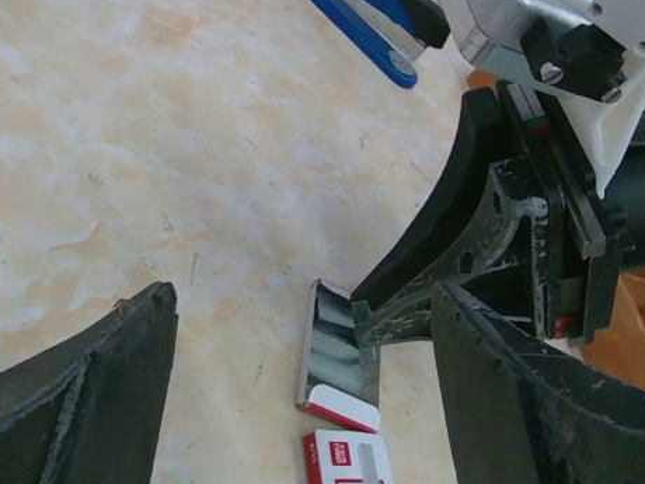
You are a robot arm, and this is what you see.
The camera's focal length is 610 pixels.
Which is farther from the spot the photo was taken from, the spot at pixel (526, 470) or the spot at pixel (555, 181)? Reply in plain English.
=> Depth comparison of the spot at pixel (526, 470) and the spot at pixel (555, 181): the farther is the spot at pixel (555, 181).
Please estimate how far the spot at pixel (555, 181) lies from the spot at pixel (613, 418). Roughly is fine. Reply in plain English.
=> The spot at pixel (613, 418) lies at a distance from the spot at pixel (555, 181) of about 13 cm.
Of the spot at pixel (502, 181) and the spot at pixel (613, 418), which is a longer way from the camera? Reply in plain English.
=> Comparing how far the spot at pixel (502, 181) and the spot at pixel (613, 418) are from the camera, the farther is the spot at pixel (502, 181).
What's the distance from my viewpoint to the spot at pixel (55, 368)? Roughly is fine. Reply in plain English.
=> The spot at pixel (55, 368) has a depth from the camera of 9 cm.
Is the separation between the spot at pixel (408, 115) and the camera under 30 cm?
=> no
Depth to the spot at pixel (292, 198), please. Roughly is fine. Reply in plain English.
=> The spot at pixel (292, 198) is at a depth of 35 cm.
